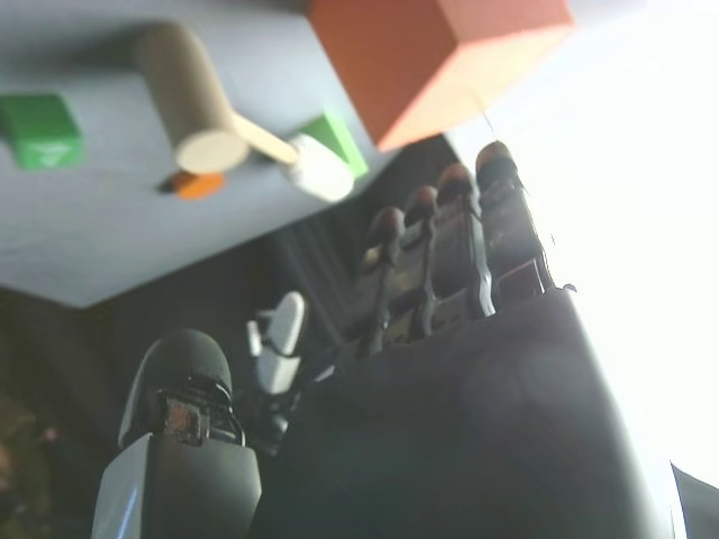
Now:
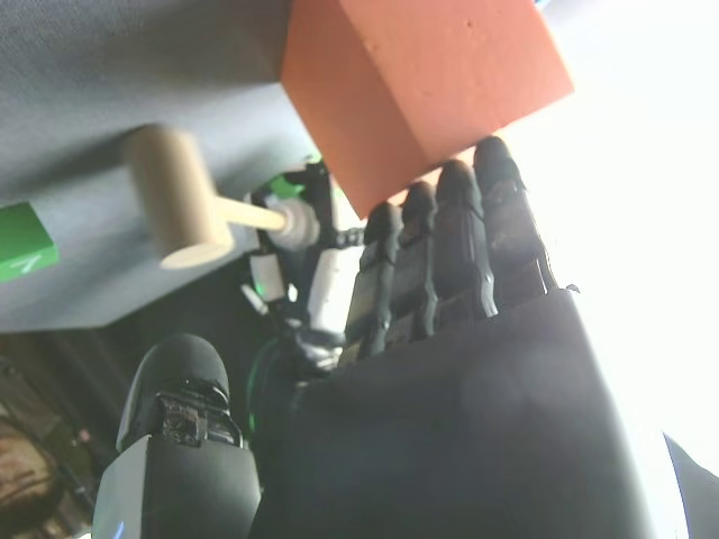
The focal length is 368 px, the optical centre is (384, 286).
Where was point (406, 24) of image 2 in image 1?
out of view
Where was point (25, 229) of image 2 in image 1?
[55, 116]
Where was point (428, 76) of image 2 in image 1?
out of view
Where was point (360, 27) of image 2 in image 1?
out of view
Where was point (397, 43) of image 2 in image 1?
out of view
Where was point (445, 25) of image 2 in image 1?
out of view
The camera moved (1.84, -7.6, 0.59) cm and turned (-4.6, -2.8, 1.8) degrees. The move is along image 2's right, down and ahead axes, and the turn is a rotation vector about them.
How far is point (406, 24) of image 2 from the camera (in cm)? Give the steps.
Same point in image 1: out of view, so can't triangulate
Estimated depth ≈ 15.2 cm
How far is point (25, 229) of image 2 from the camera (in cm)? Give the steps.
Same point in image 1: (55, 116)
Lens distortion: too large to triangulate
Estimated depth ≈ 20.0 cm
